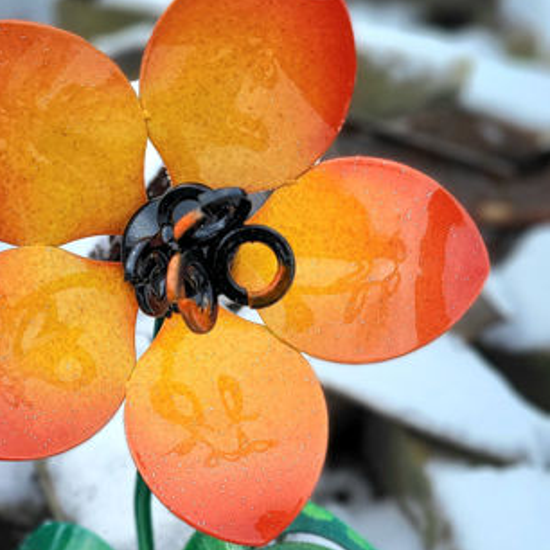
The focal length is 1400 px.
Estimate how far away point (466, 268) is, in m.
0.660
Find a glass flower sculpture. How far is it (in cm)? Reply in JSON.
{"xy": [182, 274], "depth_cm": 60.2}
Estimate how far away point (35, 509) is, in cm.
88.1
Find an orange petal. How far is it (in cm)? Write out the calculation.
Pixel: (369, 261)
Endpoints: (234, 268), (486, 254)
Span in the image = sqrt((486 - 234)^2 + (268 - 254)^2) = 252 px
Real span: about 11.9 cm
Depth = focal length * real span / span in the image = 1400 * 11.9 / 252 = 66.1 cm
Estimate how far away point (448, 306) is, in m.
0.659
